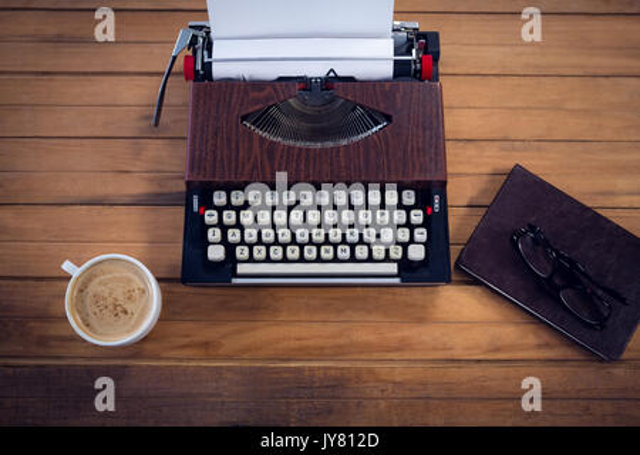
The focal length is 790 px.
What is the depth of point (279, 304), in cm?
88.9
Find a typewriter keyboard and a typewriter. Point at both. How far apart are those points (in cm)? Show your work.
Typewriter keyboard: at (316, 231), depth ~ 85.5 cm
Typewriter: at (316, 171), depth ~ 85.0 cm
Difference across the image ~ 6.4 cm
Depth difference = 85.5 - 85.0 = 0.5 cm
Distance = sqrt(difference across the image**2 + depth difference**2) = sqrt(6.4**2 + 0.5**2) = 6.4 cm
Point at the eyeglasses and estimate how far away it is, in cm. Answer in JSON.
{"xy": [565, 277], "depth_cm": 86.6}
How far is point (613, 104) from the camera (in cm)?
94.7
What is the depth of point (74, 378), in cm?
87.0
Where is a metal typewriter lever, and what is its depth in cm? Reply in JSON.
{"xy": [165, 78], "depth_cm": 89.0}
